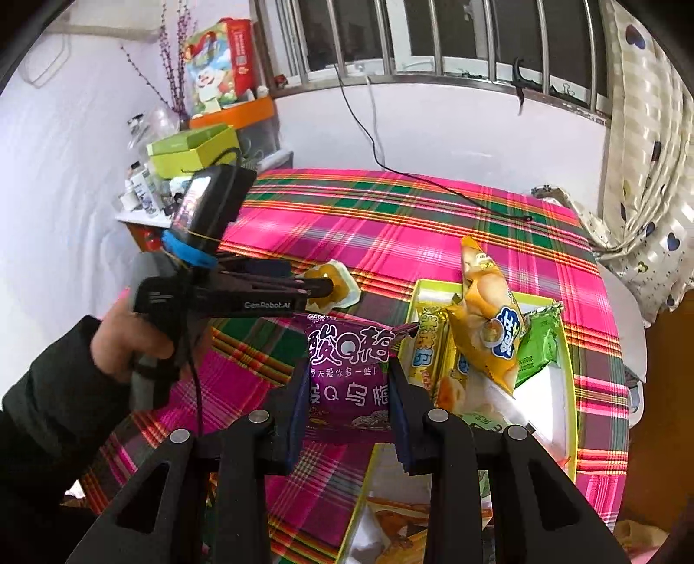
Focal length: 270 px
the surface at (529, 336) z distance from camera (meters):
0.19
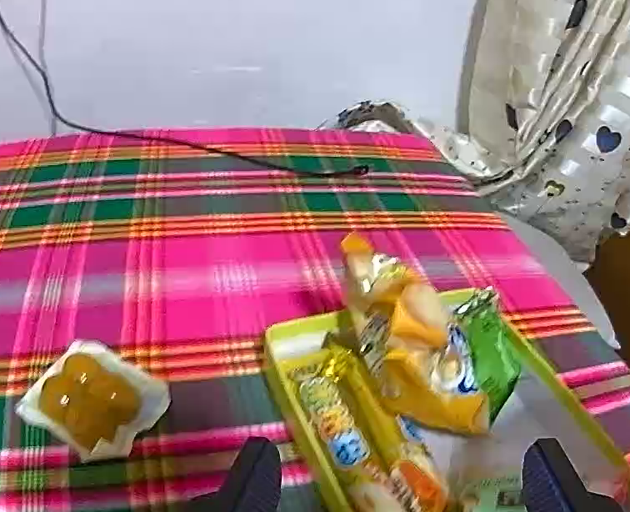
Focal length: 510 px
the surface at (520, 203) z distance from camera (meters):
0.90
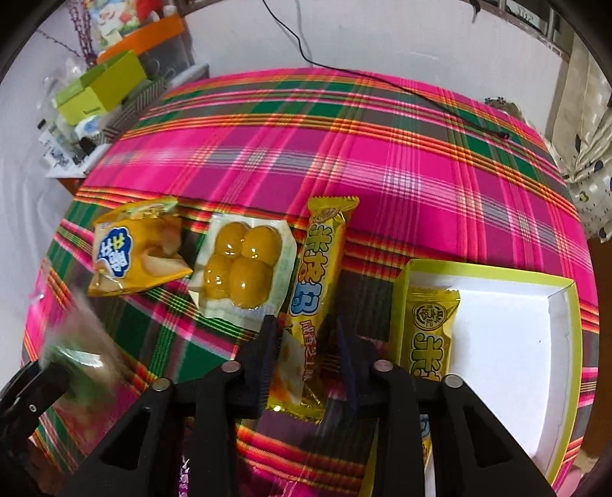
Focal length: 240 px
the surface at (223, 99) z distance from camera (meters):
0.28
